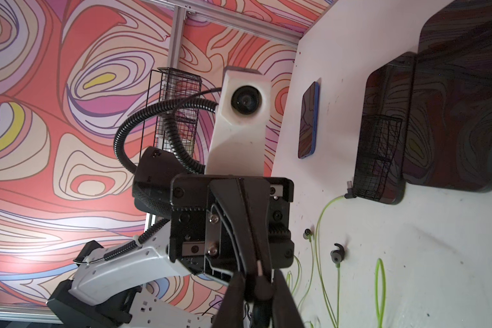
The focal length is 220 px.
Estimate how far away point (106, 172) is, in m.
0.69
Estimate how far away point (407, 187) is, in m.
0.21
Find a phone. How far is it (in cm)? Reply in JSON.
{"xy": [311, 95], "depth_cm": 46.7}
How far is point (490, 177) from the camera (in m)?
0.14
